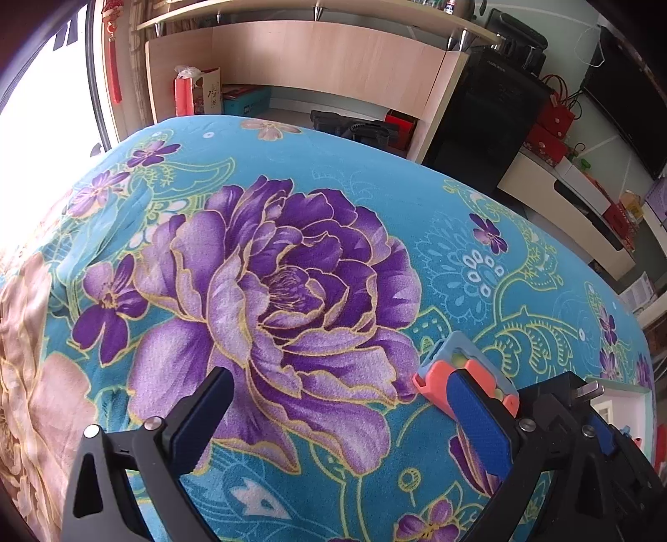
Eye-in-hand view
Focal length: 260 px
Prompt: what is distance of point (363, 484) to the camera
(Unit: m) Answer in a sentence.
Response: The distance from the camera to point (363, 484) is 0.100 m.

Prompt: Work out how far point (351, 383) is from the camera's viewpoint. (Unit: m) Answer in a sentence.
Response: Point (351, 383) appears at a camera distance of 0.128 m.

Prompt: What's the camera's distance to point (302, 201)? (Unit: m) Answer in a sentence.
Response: From where the picture was taken, point (302, 201) is about 0.189 m away.

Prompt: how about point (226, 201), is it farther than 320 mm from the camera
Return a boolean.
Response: false

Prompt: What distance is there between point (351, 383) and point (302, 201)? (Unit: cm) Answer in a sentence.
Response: distance from point (351, 383) to point (302, 201) is roughly 13.8 cm

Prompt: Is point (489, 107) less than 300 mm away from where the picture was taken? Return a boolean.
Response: false

